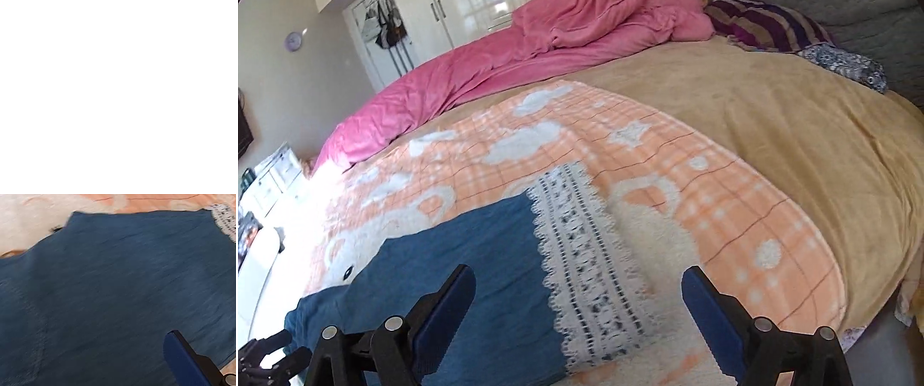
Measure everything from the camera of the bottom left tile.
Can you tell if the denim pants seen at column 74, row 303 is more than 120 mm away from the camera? Yes
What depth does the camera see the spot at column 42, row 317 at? That's 183 mm.
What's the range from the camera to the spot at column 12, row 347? 157 mm.
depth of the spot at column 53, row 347 Maybe 172 mm.
